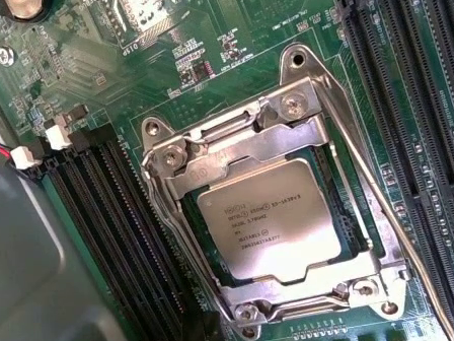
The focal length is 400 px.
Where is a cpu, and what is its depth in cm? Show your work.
Location: (268, 220)
Opposite edges: (218, 249), (326, 203)
Apparent size = √((326 - 218)² + (249 - 203)²) = 117 px
Real size ≈ 4.3 cm
Depth = focal length × real size / apparent size = 400 × 4.3 / 117 = 14.7 cm
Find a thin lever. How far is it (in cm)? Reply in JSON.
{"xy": [411, 250], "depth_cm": 13.5}
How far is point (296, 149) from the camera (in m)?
0.13
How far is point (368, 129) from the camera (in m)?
0.13
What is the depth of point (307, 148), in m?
0.13
